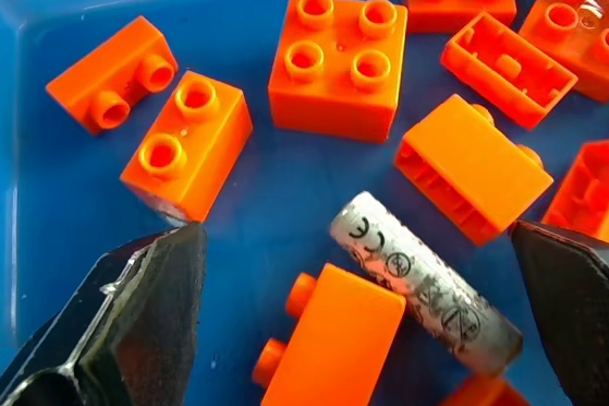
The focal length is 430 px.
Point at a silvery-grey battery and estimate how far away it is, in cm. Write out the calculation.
Position in the image: (442, 302)
Edges: (343, 210), (508, 363)
Apparent size = √((508 − 343)² + (363 − 210)²) = 225 px
True size ≈ 4.5 cm
Distance = focal length × true size ÷ apparent size = 430 × 4.5 ÷ 225 = 8.6 cm
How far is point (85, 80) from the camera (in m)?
0.105
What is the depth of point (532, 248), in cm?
8.6
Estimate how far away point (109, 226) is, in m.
0.107
